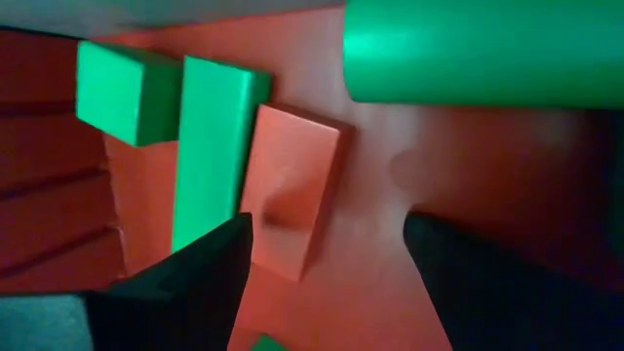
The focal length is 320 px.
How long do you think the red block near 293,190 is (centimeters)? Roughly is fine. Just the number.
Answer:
6
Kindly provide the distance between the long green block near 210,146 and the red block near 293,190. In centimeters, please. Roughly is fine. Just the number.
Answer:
4
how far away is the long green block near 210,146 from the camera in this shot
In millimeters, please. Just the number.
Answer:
117
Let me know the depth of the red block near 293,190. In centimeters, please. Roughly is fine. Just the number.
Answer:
11
